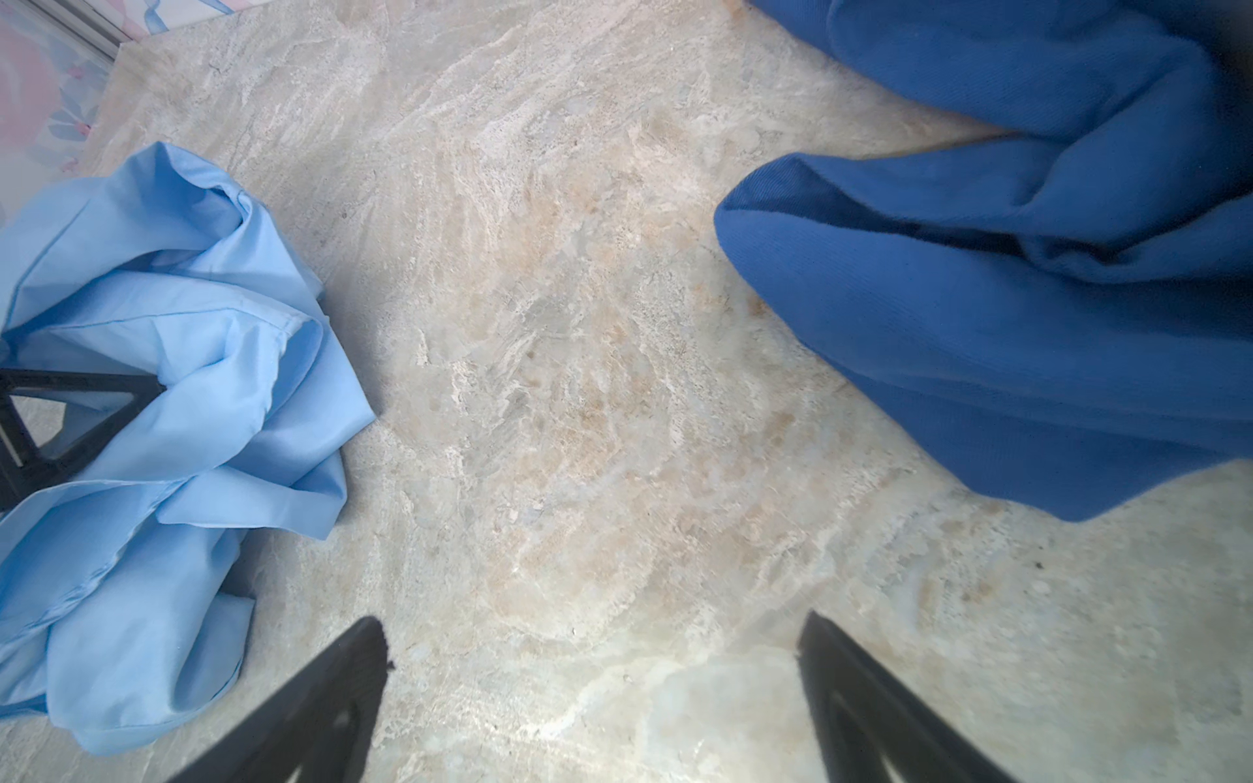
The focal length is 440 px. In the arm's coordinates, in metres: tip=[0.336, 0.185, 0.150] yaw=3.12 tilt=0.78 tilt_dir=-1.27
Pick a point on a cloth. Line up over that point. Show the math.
Cloth: pixel (169, 325)
Where the gripper would land: (676, 569)
Gap right in the image ≈ -0.266 m
Gap up in the image ≈ 0.122 m
Image right, in the arm's axes = (cos(yaw), sin(yaw)) = (cos(3.12), sin(3.12)) = (-1.000, 0.022)
Image up, in the arm's axes = (-sin(yaw), cos(yaw)) = (-0.022, -1.000)
Move = gap right * image right + gap up * image up = -0.266 * (-1.000, 0.022) + 0.122 * (-0.022, -1.000) = (0.263, -0.128) m
New position = tip + move = (0.336, 0.185) + (0.263, -0.128) = (0.599, 0.057) m
Distance to move = sqrt(0.263^2 + (-0.128)^2) = 0.292 m
Lined up before the move (within 0.02 m)? 0.292 >= 0.02, so no
